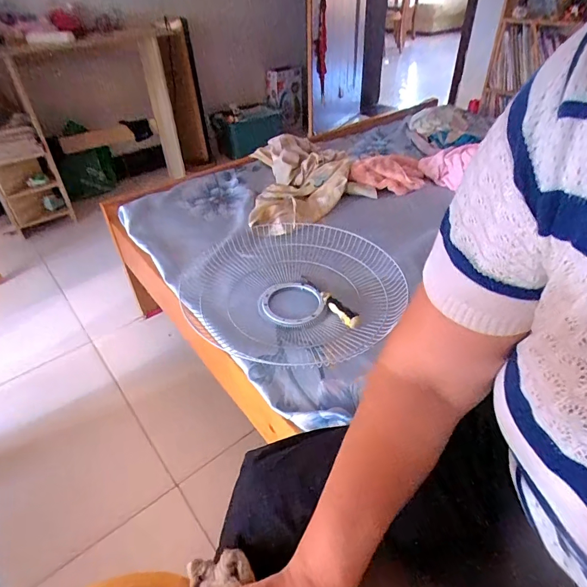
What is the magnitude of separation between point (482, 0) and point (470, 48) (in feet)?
0.679

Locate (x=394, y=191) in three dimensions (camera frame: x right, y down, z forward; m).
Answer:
(0.287, -0.290, 1.135)

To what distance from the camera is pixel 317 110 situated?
2582mm

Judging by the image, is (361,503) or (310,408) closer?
(361,503)

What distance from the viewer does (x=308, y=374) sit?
0.679m

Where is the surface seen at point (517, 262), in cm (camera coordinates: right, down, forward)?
(13.6, -1.9, 24.4)

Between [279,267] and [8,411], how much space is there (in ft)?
2.814

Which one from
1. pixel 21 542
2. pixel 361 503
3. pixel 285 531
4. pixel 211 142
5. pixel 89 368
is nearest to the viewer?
pixel 361 503

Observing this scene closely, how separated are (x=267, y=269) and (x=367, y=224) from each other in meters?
0.338

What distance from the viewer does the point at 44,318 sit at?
4.663 feet

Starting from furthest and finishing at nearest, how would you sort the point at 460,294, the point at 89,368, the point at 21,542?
the point at 89,368
the point at 21,542
the point at 460,294

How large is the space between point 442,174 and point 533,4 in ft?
4.058

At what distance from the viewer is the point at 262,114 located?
2211 millimetres

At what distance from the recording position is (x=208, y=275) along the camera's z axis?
845mm

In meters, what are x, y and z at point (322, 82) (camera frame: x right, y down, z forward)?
(0.177, -1.309, 2.483)

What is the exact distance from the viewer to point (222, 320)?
0.755 metres

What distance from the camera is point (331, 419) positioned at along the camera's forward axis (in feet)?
1.938

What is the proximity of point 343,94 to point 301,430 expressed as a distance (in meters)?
2.555

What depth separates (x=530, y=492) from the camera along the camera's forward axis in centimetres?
34.0

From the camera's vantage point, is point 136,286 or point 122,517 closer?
point 122,517

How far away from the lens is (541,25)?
5.828 ft

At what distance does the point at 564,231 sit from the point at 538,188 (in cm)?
2.7

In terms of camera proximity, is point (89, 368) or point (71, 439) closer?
point (71, 439)
